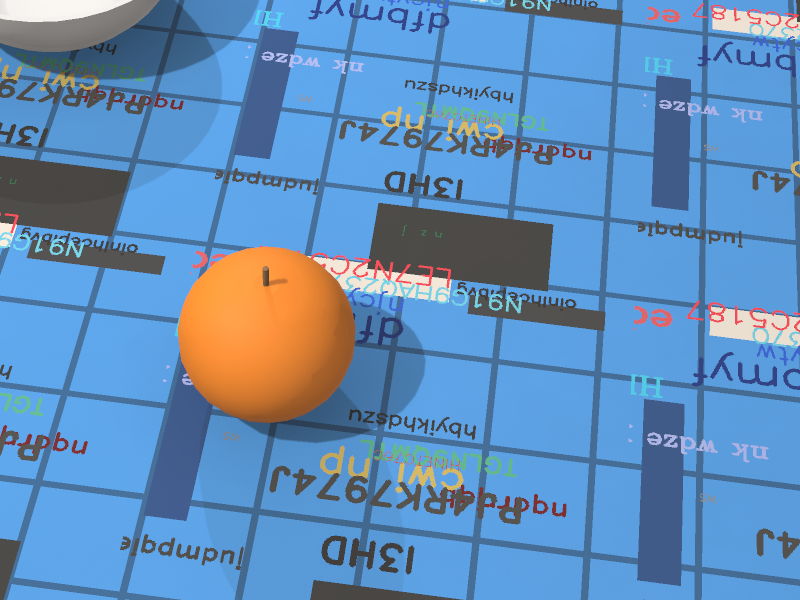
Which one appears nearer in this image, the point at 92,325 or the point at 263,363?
the point at 263,363

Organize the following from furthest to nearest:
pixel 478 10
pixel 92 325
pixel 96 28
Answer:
pixel 478 10 > pixel 96 28 > pixel 92 325

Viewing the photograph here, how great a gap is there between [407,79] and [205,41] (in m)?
0.11

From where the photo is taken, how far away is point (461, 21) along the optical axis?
0.88m

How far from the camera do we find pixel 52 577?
668 mm

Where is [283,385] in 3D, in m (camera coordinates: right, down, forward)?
(-0.047, 0.034, 0.674)

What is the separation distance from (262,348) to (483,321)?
0.13 m

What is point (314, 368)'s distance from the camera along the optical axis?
67.7cm

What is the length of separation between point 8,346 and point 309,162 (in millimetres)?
172

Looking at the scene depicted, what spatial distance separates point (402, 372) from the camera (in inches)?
29.03

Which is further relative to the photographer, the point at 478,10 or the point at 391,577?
the point at 478,10

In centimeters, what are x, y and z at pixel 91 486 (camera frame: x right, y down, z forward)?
(-12.8, 7.7, 69.4)

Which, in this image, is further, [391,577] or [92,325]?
[92,325]

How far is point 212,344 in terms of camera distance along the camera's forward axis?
673 mm

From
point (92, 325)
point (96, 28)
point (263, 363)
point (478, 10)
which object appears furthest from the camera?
point (478, 10)

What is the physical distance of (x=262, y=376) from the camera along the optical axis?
2.201 ft

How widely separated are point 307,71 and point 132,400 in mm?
215

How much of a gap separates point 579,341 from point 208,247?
17.6cm

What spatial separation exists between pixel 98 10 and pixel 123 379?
18.5cm

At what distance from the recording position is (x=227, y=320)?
671 millimetres

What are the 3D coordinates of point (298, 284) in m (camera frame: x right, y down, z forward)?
(-0.041, -0.006, 0.680)

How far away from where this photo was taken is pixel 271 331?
2.193ft

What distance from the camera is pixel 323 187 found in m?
0.80
